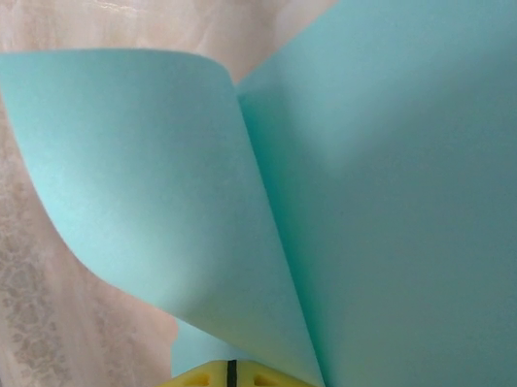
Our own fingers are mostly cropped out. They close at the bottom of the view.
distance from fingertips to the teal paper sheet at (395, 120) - 7cm
